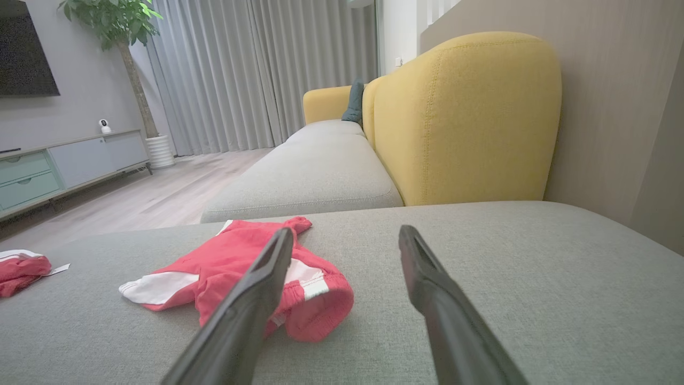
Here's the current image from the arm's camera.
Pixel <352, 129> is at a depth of 188.3 cm.
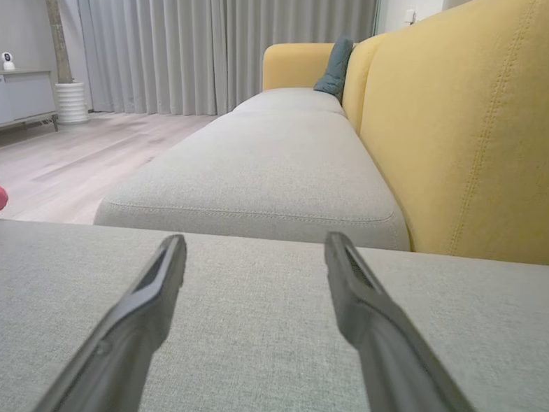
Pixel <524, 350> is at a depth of 24.1 cm.
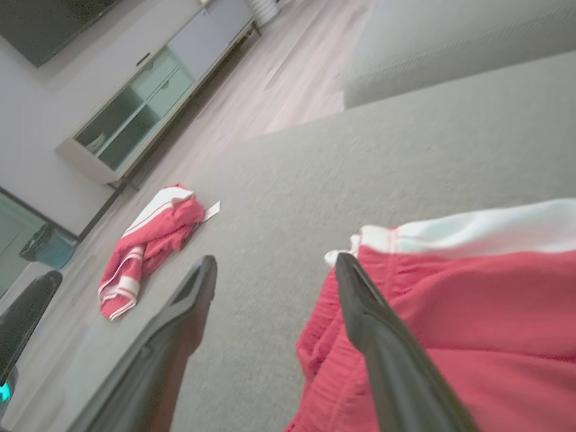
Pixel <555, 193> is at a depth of 16.9 cm.
